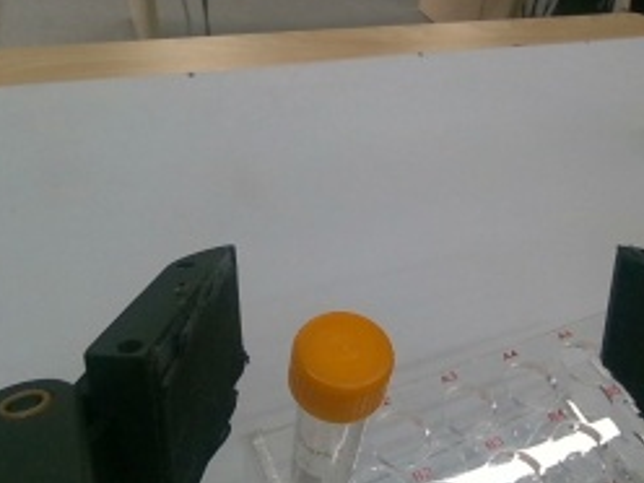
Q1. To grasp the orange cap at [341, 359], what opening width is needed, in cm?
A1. That'd be about 1.9 cm.

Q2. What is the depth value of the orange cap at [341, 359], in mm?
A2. 111 mm.

